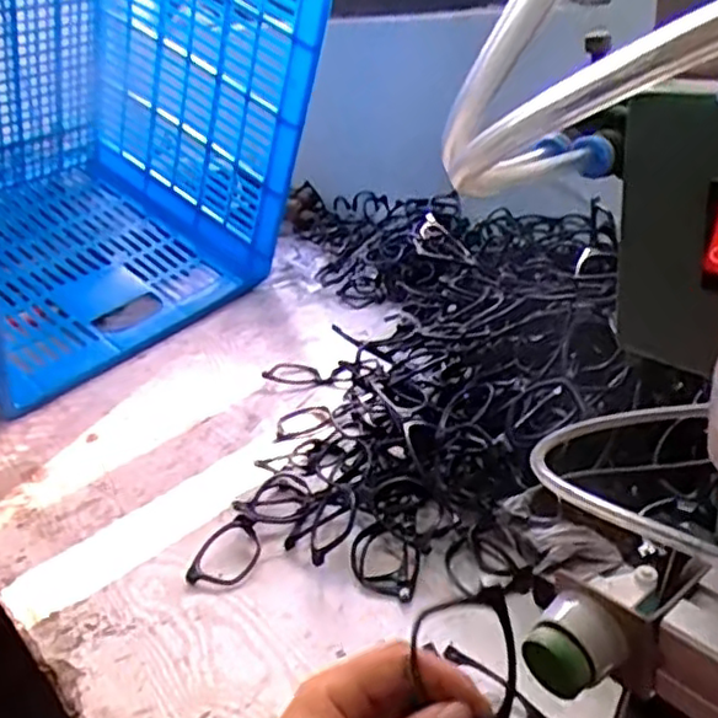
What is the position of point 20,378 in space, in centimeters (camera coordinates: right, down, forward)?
(-40.4, 2.3, 91.2)

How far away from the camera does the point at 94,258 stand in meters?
1.094

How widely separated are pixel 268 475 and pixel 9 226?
23.16 inches

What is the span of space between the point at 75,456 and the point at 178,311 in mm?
312

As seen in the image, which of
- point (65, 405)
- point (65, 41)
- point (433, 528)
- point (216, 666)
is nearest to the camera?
point (216, 666)

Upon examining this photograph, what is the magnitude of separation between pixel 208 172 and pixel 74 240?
0.218m

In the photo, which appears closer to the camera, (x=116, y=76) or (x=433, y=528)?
(x=433, y=528)

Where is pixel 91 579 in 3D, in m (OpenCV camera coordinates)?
(-0.232, 0.191, 0.663)

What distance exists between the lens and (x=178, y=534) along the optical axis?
0.700m

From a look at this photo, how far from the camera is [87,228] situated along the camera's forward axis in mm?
1098

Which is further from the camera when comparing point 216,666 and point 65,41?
point 65,41

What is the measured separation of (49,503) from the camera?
760 mm

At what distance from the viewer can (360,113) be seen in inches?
46.72

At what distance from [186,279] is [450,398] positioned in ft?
1.861

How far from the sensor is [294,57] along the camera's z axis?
86.1cm

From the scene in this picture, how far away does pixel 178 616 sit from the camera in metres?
0.612

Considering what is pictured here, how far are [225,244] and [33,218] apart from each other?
267 millimetres

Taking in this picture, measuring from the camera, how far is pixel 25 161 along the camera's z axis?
1.032 m

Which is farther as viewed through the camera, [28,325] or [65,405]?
[28,325]

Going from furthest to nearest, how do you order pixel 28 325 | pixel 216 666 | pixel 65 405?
pixel 28 325, pixel 65 405, pixel 216 666

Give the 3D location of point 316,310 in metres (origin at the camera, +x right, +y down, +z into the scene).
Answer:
(-0.059, -0.068, 1.069)

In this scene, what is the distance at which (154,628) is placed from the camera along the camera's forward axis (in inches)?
23.74

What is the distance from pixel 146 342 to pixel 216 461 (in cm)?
30.4
